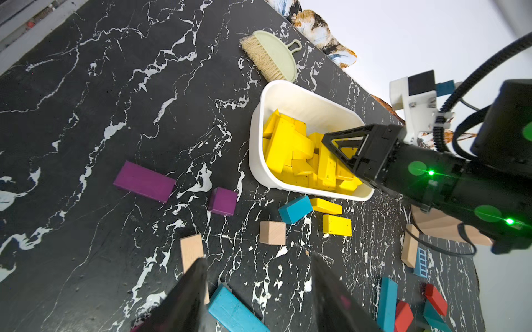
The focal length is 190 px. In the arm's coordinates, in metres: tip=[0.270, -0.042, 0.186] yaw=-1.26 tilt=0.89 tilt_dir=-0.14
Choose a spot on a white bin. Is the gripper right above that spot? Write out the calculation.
White bin: at (256, 129)
Spot straight below the gripper: (197, 242)
Error right in the image ≈ 0.059 m
Error up in the image ≈ 0.140 m
Image right, in the arm's axes = (cos(yaw), sin(yaw)) = (cos(-1.26), sin(-1.26)) = (0.306, -0.952)
Image up, in the arm's axes = (-sin(yaw), cos(yaw)) = (0.952, 0.306)
Move = error right × image right + error up × image up = 0.059 × (0.306, -0.952) + 0.140 × (0.952, 0.306) = (0.151, -0.013) m
Goal = tip + move = (0.270, -0.042) + (0.151, -0.013) = (0.421, -0.055) m
Length of the move = √(0.151² + (-0.013)²) = 0.152 m
Lined up (within 0.02 m)? 0.152 ≥ 0.02, so no
